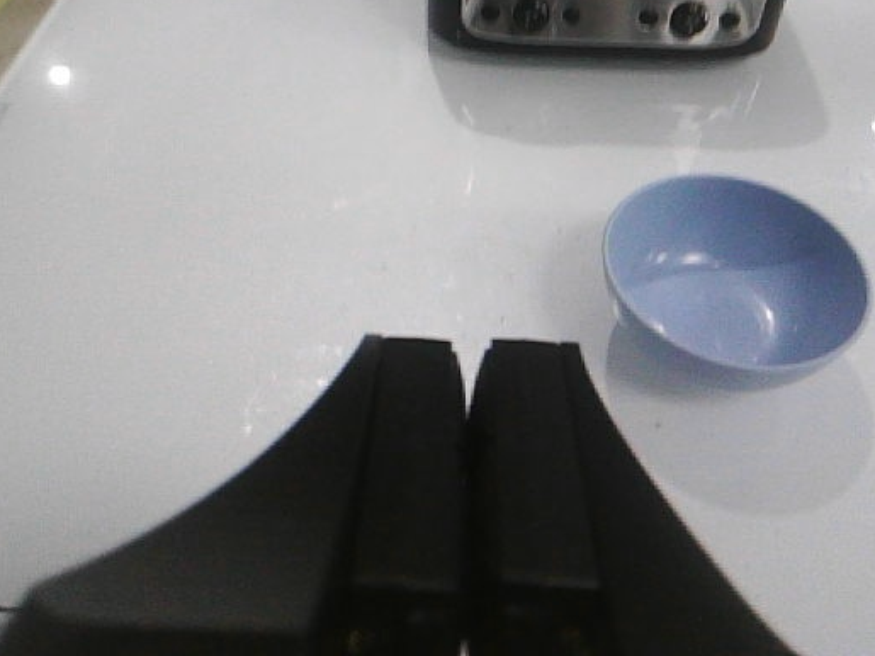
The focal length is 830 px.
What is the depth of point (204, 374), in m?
0.438
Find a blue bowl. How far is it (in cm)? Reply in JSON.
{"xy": [739, 281], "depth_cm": 48.5}
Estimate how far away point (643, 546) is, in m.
0.078
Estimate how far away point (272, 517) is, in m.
0.076
